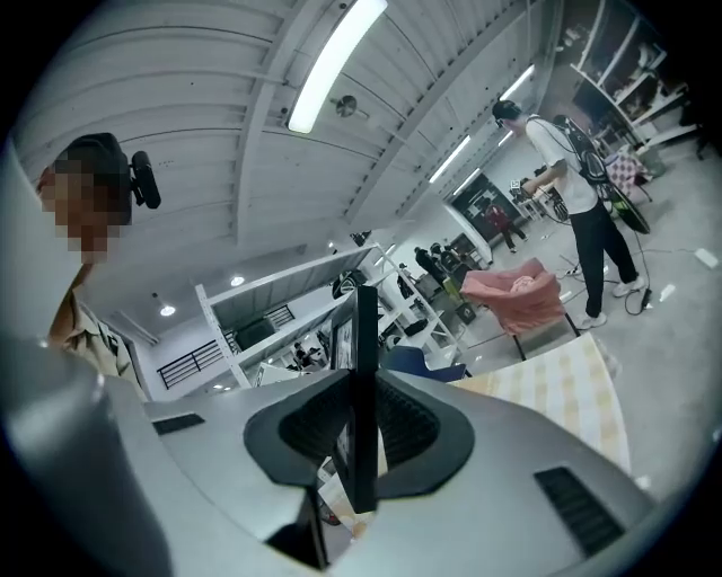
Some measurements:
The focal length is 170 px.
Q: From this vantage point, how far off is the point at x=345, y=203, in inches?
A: 112.4
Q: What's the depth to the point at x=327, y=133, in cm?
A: 146.2
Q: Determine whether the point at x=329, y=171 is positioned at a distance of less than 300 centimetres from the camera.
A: yes
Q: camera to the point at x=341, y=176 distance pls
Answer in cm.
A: 220.5
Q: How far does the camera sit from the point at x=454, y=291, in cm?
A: 328.6
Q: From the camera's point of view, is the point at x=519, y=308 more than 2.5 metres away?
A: no
